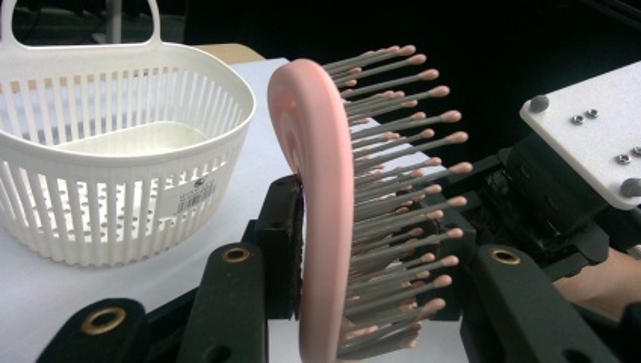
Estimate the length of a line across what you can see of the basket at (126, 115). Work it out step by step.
True size ≈ 15.0 cm
Opposite edges: (127, 44), (127, 262)
Size in the image = 262 - 44 = 218 px
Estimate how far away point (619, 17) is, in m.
0.92
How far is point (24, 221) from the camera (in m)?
0.18
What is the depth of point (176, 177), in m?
0.19
